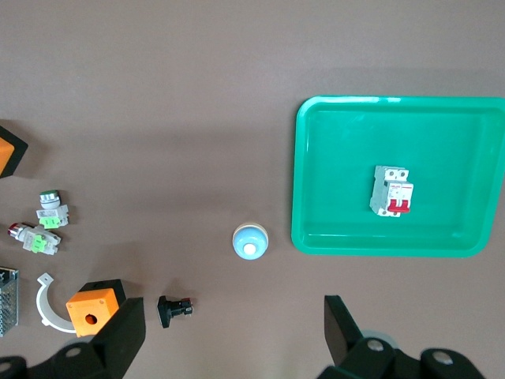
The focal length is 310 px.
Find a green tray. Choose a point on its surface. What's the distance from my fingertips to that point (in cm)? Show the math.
Where the fingertips would meet: at (234, 302), depth ~ 16.4 cm
Green tray: at (447, 140), depth ~ 49.7 cm
Ahead = object depth - fingertip depth = 49.7 - 16.4 = 33.3 cm
Right of the fingertips ~ 32.8 cm
Down from the fingertips ~ -14.3 cm
Straight-line distance = sqrt(ahead**2 + right**2 + down**2) = sqrt(33.3**2 + 32.8**2 + (-14.3)**2) = 48.9 cm
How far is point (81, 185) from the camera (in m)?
0.541
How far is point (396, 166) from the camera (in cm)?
51.2
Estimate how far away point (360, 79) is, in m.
0.478
